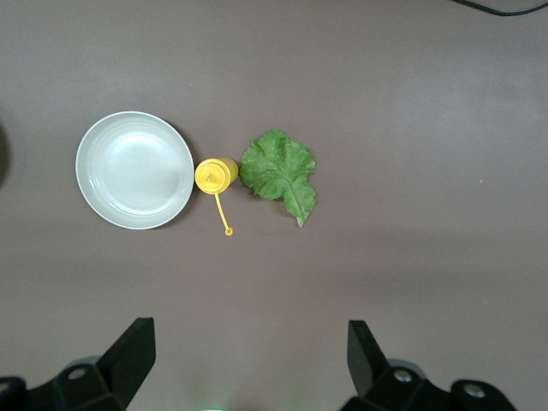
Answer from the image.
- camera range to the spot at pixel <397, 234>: 606 millimetres
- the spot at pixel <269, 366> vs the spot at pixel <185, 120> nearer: The spot at pixel <185, 120>
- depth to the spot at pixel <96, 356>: 645 millimetres
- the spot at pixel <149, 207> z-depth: 585 millimetres
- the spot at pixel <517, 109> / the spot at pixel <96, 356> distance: 903 millimetres
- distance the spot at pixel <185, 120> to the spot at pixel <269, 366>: 494 millimetres
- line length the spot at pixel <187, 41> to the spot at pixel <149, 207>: 288 millimetres
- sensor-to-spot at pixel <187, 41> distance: 541 millimetres
